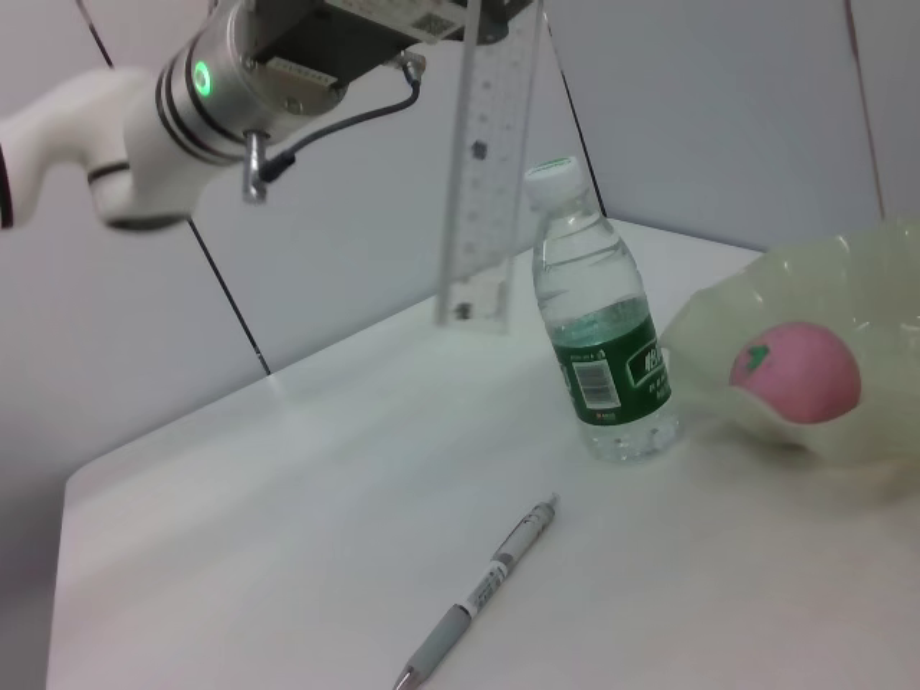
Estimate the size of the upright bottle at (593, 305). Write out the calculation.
Real span ≈ 17.9 cm
Opposite edges: (546, 162), (644, 456)
Span in pixels = √((644 − 546)² + (456 − 162)²) = 310 px
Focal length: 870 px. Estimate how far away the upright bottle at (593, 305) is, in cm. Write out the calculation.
Distance = focal length × real span ÷ span in pixels = 870 × 17.9 ÷ 310 = 50.2 cm
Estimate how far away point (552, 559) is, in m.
0.461
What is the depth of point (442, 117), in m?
0.873
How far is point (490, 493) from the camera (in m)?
0.539
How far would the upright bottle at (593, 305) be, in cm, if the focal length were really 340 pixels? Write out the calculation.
Distance = focal length × real span ÷ span in pixels = 340 × 17.9 ÷ 310 = 19.6 cm
